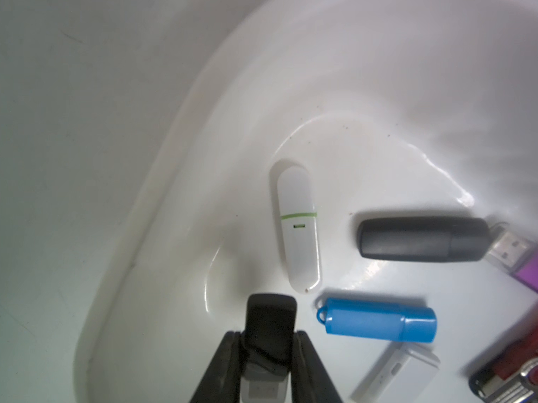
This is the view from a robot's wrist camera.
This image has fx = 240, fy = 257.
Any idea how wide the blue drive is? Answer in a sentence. A grasp on the blue drive requires a jaw opening of about 0.017 m.
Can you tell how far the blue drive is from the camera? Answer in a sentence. Relative to the camera, the blue drive sits at a depth of 0.116 m.
